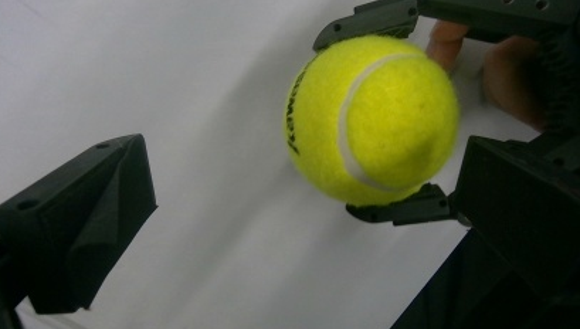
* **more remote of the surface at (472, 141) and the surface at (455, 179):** surface at (455, 179)
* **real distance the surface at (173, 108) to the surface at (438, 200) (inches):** 5.8
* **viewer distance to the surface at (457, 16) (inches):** 4.5
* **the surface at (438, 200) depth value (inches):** 4.8
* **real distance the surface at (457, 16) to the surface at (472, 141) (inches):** 2.3
